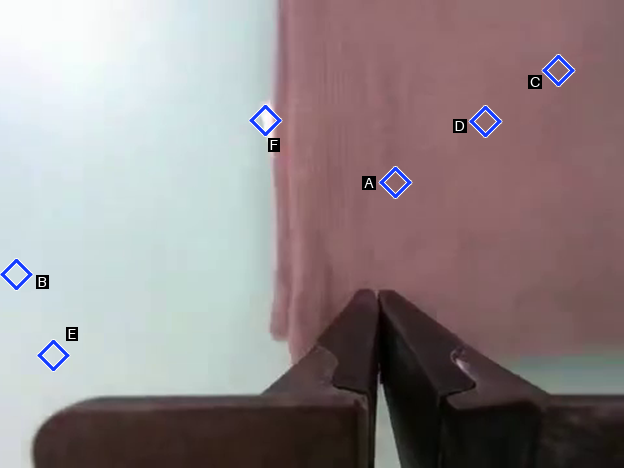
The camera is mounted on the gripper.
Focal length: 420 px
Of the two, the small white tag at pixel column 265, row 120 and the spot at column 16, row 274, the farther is the spot at column 16, row 274.
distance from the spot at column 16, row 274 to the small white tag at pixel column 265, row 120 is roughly 0.141 m
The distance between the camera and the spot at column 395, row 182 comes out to 0.136 m.
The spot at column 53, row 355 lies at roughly 0.183 m from the camera.
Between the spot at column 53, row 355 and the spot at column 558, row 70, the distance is 0.220 m.
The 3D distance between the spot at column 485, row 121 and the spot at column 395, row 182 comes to 0.035 m.
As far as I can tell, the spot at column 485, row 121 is 0.132 m from the camera.
